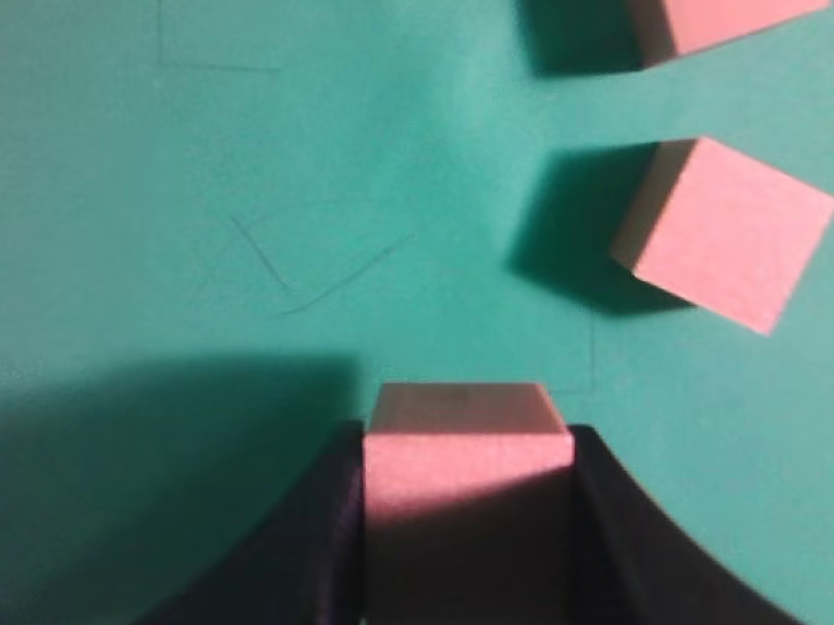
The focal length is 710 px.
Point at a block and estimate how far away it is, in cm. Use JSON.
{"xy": [722, 229], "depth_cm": 14.2}
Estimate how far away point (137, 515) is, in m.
0.185
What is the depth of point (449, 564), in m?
0.103
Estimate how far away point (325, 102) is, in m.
0.167
